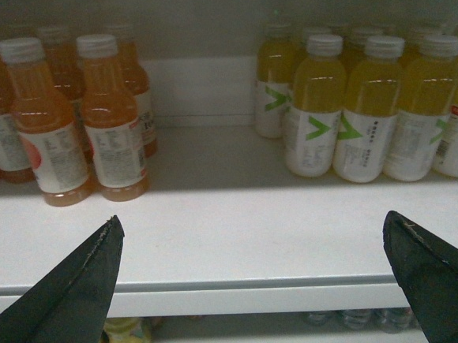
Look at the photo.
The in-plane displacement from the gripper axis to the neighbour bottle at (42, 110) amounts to 0.201 m left and 0.055 m down.
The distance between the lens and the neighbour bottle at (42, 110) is 0.342 m.
